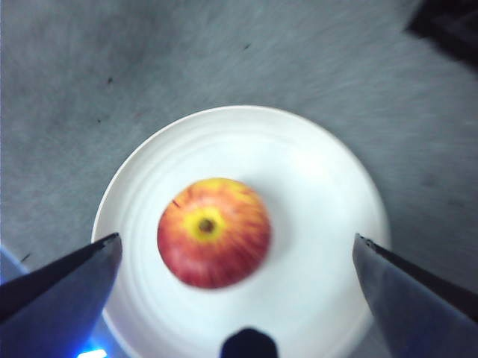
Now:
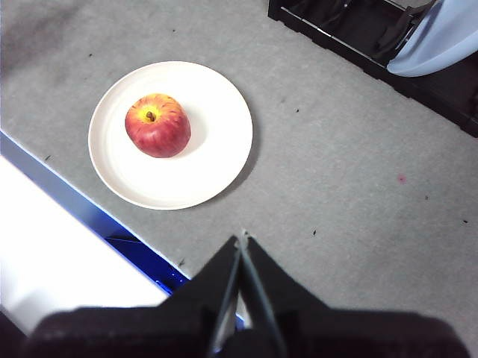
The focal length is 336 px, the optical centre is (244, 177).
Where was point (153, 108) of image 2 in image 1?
[213, 212]
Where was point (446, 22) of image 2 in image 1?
out of view
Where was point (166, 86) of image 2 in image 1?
[230, 143]
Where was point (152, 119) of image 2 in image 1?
[210, 233]
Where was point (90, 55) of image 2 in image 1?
[111, 81]
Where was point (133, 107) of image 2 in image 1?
[175, 203]
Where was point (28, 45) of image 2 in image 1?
[17, 58]
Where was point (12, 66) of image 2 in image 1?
out of view
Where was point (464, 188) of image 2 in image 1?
out of view
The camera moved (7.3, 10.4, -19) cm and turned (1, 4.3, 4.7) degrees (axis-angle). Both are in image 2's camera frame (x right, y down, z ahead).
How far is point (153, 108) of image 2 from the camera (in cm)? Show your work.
Same point in image 1: (213, 212)
Lens distortion: small
Without the rotation = (213, 212) rotated by (-1, -4.3, -4.7) degrees = (191, 222)
Disparity in y = 222 - 108 = 114 px
Pixels from centre = 222 - 177 = 45 px
Depth = (focal length * move down - pixels from centre * move ahead) / disparity = (336 * 10.4 - 45 * (-19)) / 114 = (3494.4 - (-855)) / 114 = 4349.4 / 114 = 38.2 cm
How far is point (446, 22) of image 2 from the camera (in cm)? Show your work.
Same point in image 1: out of view, so can't triangulate
Depth by eye ~ 38.0 cm
